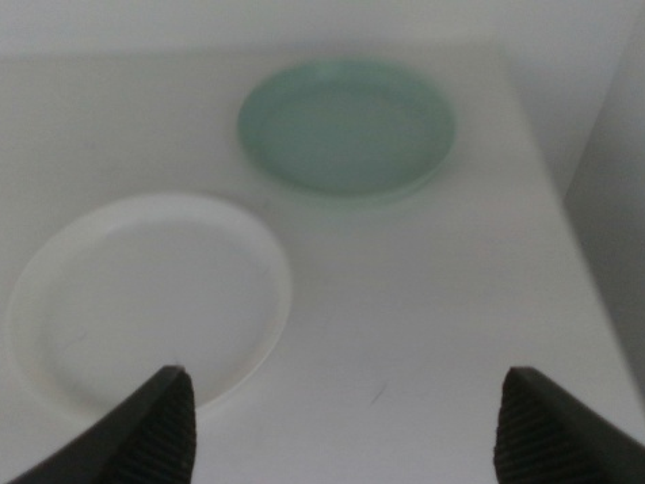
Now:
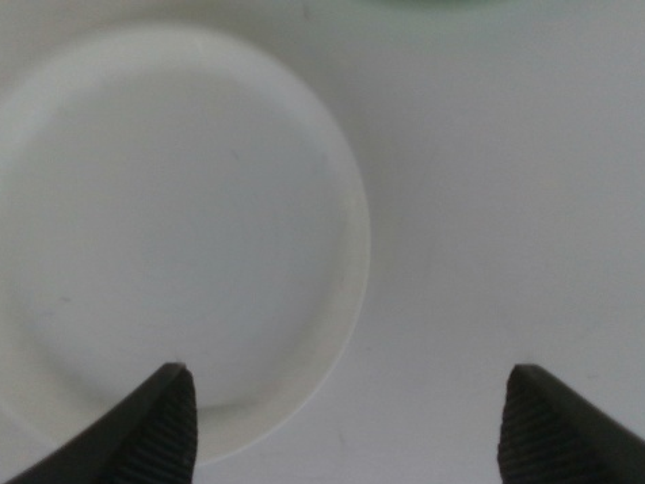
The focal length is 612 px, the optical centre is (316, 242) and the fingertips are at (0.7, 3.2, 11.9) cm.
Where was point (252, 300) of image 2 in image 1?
[213, 342]
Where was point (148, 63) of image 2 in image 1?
[170, 212]
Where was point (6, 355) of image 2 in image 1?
[30, 368]
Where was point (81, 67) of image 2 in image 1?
[129, 211]
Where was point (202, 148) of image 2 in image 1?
[195, 258]
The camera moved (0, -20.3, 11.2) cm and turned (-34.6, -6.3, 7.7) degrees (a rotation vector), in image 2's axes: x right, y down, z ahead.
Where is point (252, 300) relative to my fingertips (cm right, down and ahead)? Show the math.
Match in image 1: (213, 342)
Lens distortion: small
With the camera's turn undone = (213, 342) rotated by (34.6, 6.3, -7.7) degrees = (266, -36)
Shift in y = -36 - 300 = -336 px
Pixels from centre = -36 - 242 = -278 px
Depth = (focal length · move down - pixels from centre · move ahead) / shift = (612 · (-20.3) - (-278) · 11.2) / (-336) = (-12423.6 - (-3113.6)) / (-336) = -9310 / (-336) = 27.7 cm
Right of the camera = (x - centre x) · depth / focal length = (252 - 316) · 27.7 / 612 = -2.9 cm
Down from the camera = (y - centre y) · depth / focal length = (300 - 242) · 27.7 / 612 = 2.6 cm
Offset = (right, down, depth) - fingertips = (-2.9, 2.6, 27.7) - (0.7, 3.2, 11.9) = (-3.6, -0.6, 15.8) cm
Between the fingers? no
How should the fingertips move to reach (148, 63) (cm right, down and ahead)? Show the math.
Match in image 1: (170, 212)
Lens distortion: small
With the camera's turn undone = (170, 212) rotated by (34.6, 6.3, -7.7) degrees = (183, -196)
Shift in y = -196 - 63 = -259 px
Pixels from centre = -196 - 242 = -438 px
Depth = (focal length · move down - pixels from centre · move ahead) / shift = (612 · (-20.3) - (-438) · 11.2) / (-259) = (-12423.6 - (-4905.6)) / (-259) = -7518 / (-259) = 29.0 cm
Right of the camera = (x - centre x) · depth / focal length = (148 - 316) · 29.0 / 612 = -8.0 cm
Down from the camera = (y - centre y) · depth / focal length = (63 - 242) · 29.0 / 612 = -8.5 cm
Offset = (right, down, depth) - fingertips = (-8.0, -8.5, 29.0) - (0.7, 3.2, 11.9) = (-8.7, -11.7, 17.1) cm
Between the fingers? no
